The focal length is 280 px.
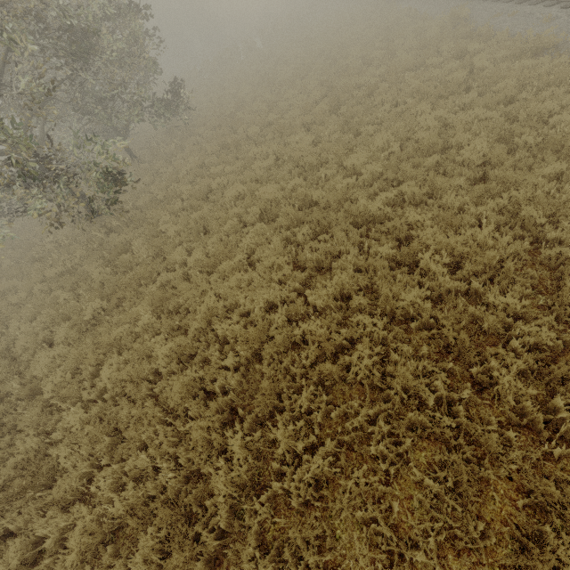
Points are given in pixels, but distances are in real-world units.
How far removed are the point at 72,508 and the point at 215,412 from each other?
307cm

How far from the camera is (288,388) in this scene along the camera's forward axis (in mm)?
5121

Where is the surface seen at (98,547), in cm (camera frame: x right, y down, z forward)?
(-282, 396, 430)

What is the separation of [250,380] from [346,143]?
30.0 feet

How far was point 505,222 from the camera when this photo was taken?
5.93 meters

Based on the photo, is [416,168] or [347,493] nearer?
[347,493]

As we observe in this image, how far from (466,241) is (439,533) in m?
4.65

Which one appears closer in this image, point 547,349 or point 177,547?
point 177,547

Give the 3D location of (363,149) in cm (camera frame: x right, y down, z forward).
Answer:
(262, -451, 947)

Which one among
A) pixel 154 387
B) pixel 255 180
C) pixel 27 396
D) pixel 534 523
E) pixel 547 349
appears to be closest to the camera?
pixel 534 523

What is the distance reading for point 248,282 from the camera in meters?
7.20

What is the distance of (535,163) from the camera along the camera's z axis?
6348 millimetres

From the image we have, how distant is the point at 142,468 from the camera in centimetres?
487

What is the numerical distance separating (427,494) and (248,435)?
267 centimetres

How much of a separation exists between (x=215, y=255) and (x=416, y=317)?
5727mm

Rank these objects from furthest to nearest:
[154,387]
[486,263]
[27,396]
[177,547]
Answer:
[27,396]
[154,387]
[486,263]
[177,547]

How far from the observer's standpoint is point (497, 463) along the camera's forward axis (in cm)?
367

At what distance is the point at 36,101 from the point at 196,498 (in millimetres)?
9853

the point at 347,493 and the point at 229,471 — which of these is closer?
the point at 347,493

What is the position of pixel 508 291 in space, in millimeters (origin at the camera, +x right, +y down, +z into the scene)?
(3810, 114, 4848)

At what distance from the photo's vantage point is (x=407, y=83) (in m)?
11.5

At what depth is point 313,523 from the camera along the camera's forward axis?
12.4 ft

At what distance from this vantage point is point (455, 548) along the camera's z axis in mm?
3129
